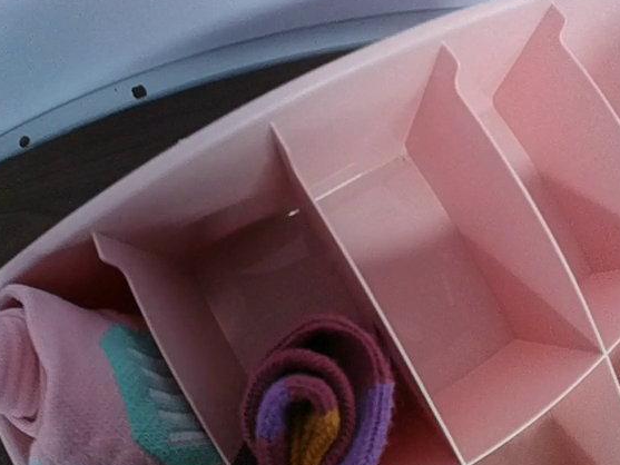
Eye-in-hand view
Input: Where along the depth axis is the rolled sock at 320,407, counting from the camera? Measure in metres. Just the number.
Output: 0.071
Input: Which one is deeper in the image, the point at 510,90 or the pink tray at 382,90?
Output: point at 510,90
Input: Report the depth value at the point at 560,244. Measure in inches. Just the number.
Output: 6.4
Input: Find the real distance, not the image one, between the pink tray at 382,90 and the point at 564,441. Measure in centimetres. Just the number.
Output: 18.7
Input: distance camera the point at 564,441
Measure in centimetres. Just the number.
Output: 14.1
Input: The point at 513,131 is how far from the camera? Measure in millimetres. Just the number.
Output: 172
